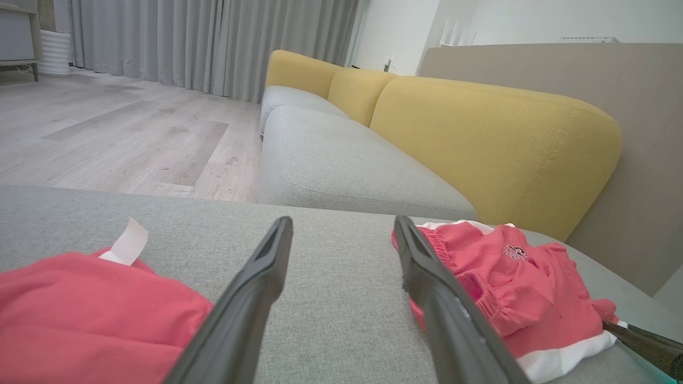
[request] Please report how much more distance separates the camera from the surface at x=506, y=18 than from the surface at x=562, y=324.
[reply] 117.0 cm.
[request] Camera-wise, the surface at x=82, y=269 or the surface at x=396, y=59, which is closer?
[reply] The surface at x=82, y=269.
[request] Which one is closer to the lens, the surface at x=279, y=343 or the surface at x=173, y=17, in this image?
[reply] The surface at x=279, y=343.
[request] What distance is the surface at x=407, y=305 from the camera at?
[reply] 23.9 cm.
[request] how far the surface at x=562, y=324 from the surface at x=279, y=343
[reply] 28.5 cm.
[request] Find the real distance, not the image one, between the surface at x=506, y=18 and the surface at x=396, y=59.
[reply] 79.3 cm.
